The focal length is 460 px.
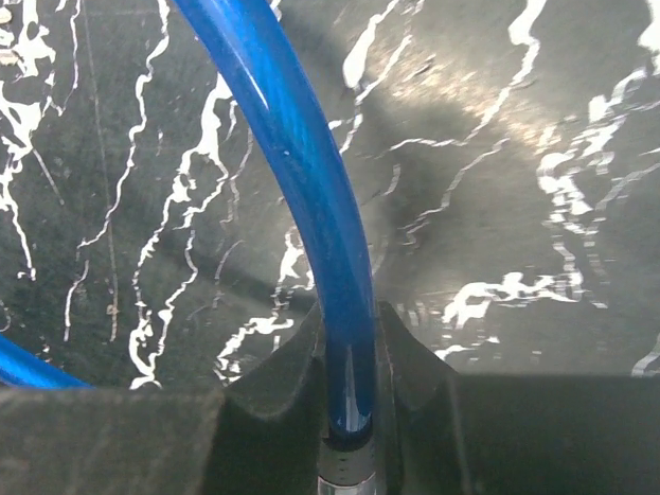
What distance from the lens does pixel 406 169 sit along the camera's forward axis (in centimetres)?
21.1

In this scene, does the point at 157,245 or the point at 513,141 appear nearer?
the point at 513,141

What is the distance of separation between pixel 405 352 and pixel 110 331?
0.727 ft

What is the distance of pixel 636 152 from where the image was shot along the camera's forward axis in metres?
0.190

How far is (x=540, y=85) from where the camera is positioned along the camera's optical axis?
0.626 ft

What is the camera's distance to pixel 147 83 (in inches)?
8.86

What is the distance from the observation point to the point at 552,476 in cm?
2.9

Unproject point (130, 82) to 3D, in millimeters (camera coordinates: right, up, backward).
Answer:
(-95, 79, -226)

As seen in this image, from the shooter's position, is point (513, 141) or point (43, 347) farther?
point (43, 347)

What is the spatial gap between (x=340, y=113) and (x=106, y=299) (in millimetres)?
165

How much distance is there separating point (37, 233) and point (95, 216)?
38 millimetres

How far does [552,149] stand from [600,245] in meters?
0.050

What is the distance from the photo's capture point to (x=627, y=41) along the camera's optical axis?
180 millimetres

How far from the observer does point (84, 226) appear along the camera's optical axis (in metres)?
0.252

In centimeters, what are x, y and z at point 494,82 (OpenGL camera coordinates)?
(7.1, 7.2, -19.4)

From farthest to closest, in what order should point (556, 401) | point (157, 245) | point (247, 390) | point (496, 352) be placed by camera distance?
1. point (157, 245)
2. point (496, 352)
3. point (247, 390)
4. point (556, 401)

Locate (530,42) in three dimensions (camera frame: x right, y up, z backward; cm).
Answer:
(8.4, 8.6, -18.8)

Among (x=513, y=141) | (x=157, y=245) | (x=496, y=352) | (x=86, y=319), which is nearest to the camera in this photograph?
(x=513, y=141)

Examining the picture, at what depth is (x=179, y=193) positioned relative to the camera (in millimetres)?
237

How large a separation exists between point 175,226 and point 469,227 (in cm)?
14.8

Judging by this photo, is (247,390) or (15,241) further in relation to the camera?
(15,241)

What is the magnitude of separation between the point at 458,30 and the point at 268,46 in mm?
144

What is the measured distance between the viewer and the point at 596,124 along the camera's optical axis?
0.190 metres
